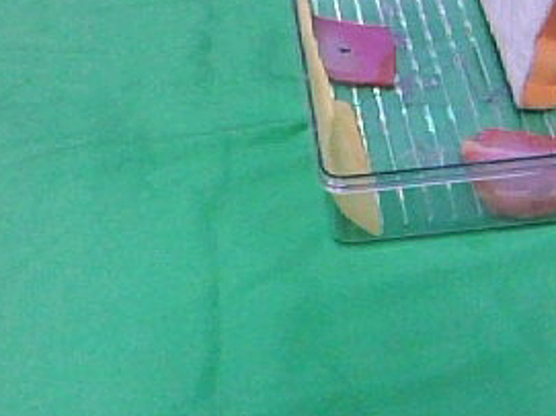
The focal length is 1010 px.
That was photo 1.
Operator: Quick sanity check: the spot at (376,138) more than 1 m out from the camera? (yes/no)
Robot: no
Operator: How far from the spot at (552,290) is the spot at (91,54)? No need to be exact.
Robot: 0.26 m
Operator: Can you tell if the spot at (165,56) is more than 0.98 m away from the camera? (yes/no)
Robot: no
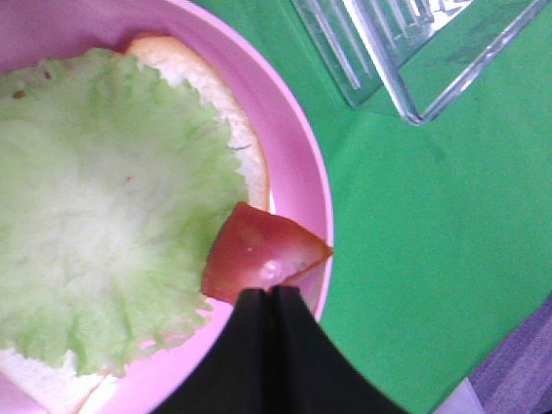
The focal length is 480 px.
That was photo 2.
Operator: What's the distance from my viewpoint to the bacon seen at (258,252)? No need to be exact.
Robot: 0.17 m
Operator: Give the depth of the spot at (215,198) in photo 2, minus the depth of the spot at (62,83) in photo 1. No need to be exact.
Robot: -0.32 m
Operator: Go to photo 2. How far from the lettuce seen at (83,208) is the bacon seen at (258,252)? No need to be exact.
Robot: 0.06 m
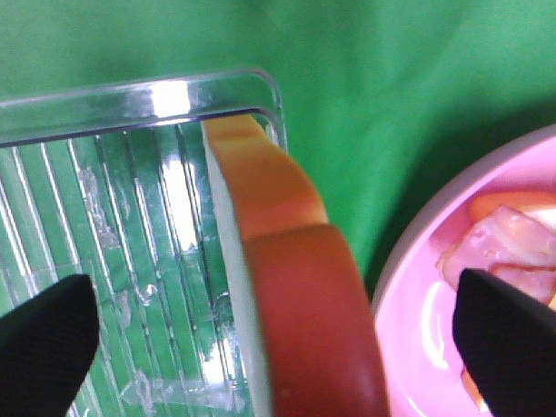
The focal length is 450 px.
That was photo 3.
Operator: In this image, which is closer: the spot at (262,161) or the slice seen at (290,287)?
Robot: the slice seen at (290,287)
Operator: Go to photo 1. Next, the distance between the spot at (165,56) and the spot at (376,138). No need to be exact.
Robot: 0.12 m
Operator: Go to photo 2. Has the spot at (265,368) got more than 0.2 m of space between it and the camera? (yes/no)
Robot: no
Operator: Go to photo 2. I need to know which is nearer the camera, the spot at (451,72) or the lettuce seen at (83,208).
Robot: the lettuce seen at (83,208)
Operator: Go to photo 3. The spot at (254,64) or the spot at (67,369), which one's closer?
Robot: the spot at (67,369)
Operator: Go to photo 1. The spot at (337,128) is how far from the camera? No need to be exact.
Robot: 0.43 m
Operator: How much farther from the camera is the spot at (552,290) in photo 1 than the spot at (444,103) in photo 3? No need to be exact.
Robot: 0.23 m
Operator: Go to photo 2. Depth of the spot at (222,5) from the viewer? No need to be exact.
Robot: 0.21 m
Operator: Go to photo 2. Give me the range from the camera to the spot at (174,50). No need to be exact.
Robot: 0.18 m
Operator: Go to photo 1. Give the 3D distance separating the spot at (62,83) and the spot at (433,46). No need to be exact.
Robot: 0.19 m
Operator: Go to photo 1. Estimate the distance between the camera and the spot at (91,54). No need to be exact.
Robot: 0.53 m
